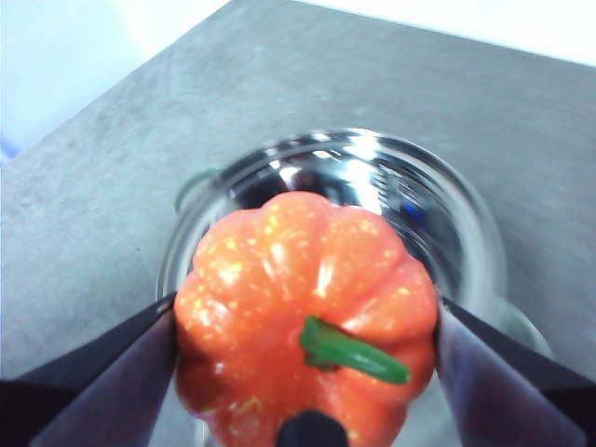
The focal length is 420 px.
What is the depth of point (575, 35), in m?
0.520
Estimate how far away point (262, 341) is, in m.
0.096
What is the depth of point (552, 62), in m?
0.546
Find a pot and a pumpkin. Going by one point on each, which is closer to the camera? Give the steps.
Pot: pixel (372, 196), depth ≈ 36.3 cm
Pumpkin: pixel (307, 318), depth ≈ 9.6 cm
Compare the depths: 9.6 < 36.3
Closer: pumpkin
